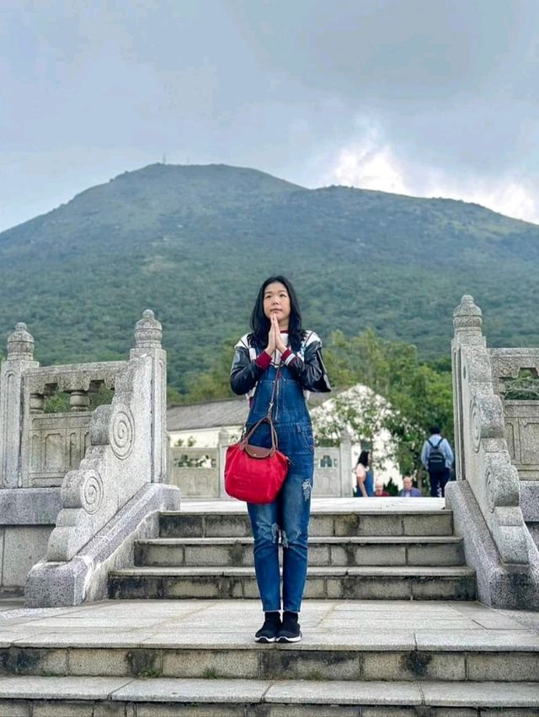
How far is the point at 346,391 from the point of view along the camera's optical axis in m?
39.1

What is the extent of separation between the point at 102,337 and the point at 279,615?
60.9 m

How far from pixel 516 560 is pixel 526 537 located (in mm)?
188

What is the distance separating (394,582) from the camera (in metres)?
6.33

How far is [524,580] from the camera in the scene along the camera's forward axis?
5.74m

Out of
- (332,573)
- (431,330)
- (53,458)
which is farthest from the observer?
(431,330)

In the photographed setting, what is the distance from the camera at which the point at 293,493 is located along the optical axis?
14.7 feet

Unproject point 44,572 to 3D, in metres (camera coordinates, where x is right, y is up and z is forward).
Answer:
(-1.72, -1.64, 6.39)

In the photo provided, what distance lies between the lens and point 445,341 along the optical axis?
204 feet

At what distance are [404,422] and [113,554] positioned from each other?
30.0 meters

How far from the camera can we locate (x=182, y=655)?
4312mm

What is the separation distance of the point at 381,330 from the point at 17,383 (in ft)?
199

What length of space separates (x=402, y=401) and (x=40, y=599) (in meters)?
30.8

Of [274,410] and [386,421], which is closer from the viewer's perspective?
[274,410]

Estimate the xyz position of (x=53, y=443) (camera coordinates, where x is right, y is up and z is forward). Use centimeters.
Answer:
(-215, -85, 830)

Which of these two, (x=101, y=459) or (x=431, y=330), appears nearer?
(x=101, y=459)

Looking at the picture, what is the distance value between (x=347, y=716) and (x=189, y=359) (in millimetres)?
62619

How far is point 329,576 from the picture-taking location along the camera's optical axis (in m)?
6.43

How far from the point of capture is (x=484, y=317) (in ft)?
208

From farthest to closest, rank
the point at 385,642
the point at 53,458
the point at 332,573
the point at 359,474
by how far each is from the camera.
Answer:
the point at 359,474, the point at 53,458, the point at 332,573, the point at 385,642

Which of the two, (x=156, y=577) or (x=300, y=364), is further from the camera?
(x=156, y=577)

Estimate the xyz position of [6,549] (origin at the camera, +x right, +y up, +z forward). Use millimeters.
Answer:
(-2488, -1811, 7895)

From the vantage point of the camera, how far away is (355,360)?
46.2m
